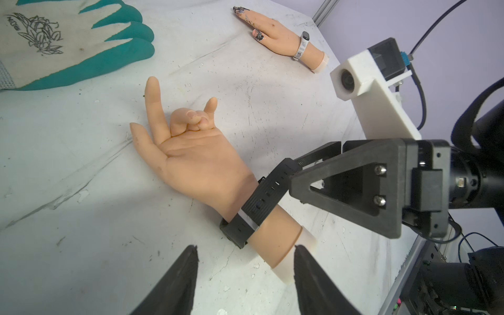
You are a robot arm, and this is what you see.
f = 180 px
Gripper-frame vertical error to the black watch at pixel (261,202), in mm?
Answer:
down: 22 mm
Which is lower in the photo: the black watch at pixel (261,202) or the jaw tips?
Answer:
the jaw tips
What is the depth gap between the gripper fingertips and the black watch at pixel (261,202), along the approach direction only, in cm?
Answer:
6.5 cm
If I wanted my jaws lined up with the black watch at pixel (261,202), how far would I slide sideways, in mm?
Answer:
right: 13 mm
